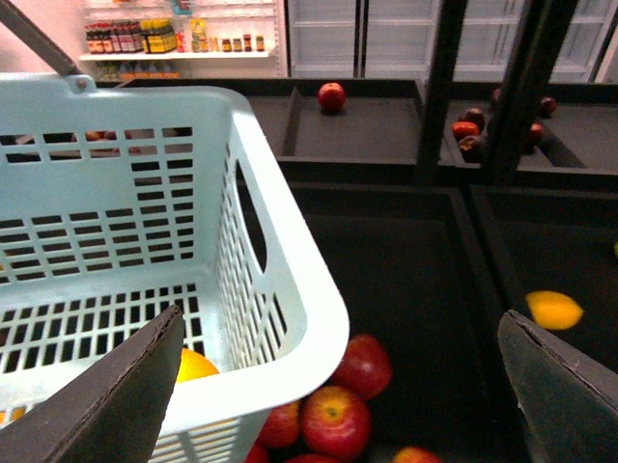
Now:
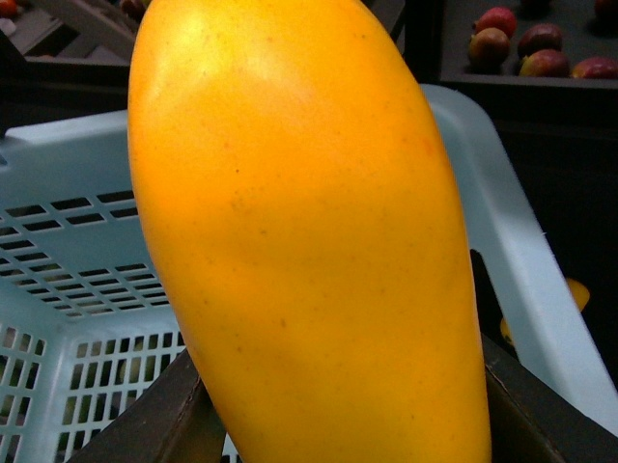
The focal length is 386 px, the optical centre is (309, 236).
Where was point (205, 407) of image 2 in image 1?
on the gripper
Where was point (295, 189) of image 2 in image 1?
out of view
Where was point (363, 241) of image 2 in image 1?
out of view
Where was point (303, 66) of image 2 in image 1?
out of view
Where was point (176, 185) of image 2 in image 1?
out of view
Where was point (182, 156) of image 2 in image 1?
out of view
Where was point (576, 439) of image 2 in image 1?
on the gripper
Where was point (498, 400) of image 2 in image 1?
on the gripper
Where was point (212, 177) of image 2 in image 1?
out of view
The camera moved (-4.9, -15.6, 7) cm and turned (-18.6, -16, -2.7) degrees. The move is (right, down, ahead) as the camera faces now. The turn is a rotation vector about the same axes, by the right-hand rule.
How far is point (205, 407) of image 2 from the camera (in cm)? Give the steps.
Same point in image 1: it moves with the camera, so can't triangulate
Depth ≈ 7.0 cm
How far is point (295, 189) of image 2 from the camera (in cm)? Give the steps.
Same point in image 1: out of view, so can't triangulate
Depth ≈ 5.5 cm
